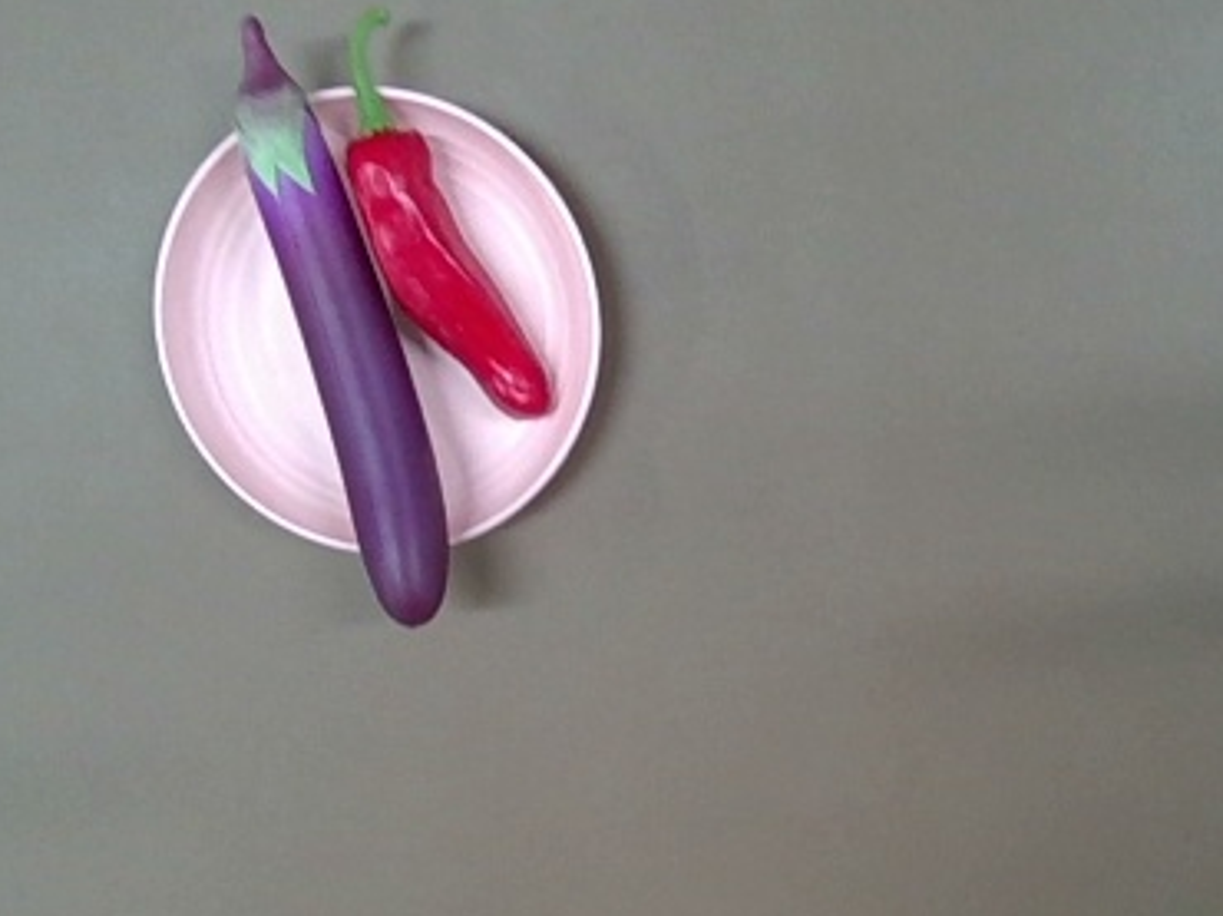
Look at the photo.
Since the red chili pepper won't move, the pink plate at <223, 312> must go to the right in the image to meet it.
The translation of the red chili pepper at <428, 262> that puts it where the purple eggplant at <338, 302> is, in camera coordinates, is 0.035m to the left, 0.018m down and 0.005m back.
